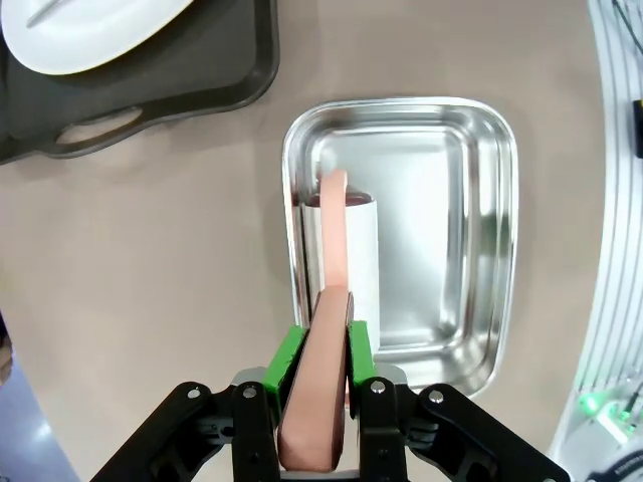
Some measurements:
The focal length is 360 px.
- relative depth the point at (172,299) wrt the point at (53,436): -7 cm
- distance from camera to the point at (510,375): 27 cm
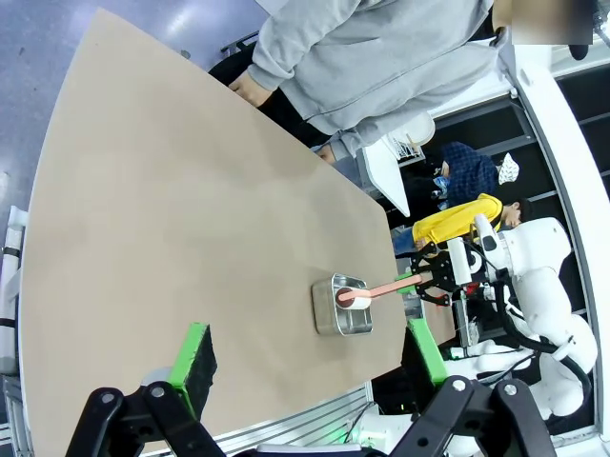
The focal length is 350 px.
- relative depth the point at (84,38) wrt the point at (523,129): -375 cm
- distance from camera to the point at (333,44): 65 cm
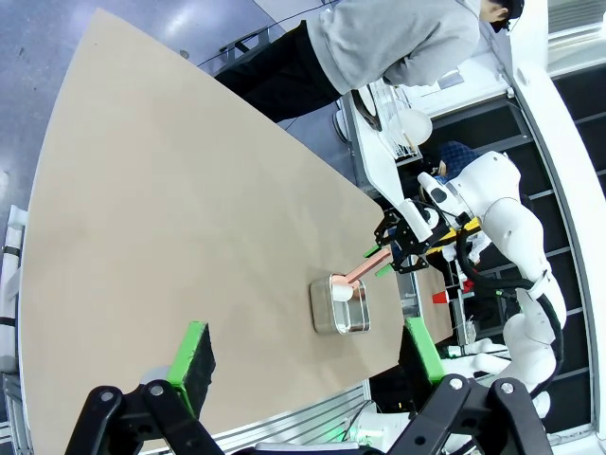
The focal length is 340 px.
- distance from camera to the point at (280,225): 66 cm
